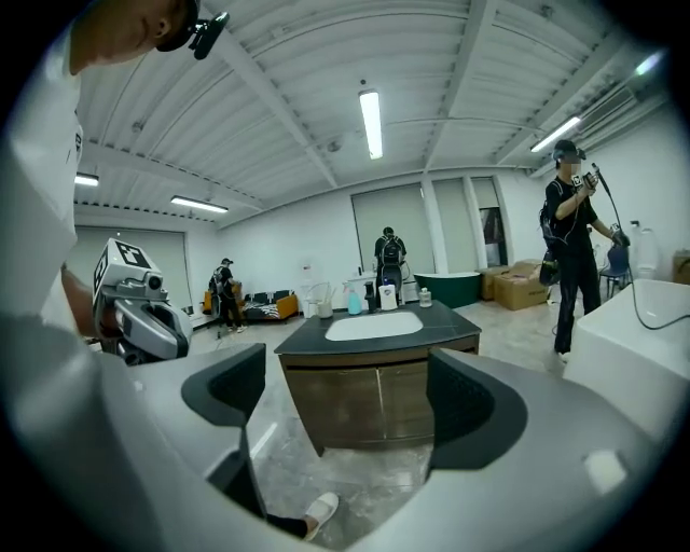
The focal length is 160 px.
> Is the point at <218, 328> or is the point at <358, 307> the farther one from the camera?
point at <218, 328>
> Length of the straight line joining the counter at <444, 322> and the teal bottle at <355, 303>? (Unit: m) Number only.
0.51
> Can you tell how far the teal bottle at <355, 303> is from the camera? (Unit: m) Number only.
0.97
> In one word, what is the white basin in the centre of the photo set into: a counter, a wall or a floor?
Counter
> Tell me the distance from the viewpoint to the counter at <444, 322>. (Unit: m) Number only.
0.63
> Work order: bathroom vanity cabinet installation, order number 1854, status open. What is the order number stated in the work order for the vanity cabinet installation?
Order number 1854
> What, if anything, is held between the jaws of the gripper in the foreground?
The gripper is not holding anything.
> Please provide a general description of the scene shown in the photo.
The photo shows a bright indoor room with a white ribbed ceiling, strip lights and a dark-topped cabinet with a white basin in the middle. Several people in dark clothing stand around the room, and another person in white is close to the camera on the left. Cardboard boxes and other furnishings are visible towards the back.
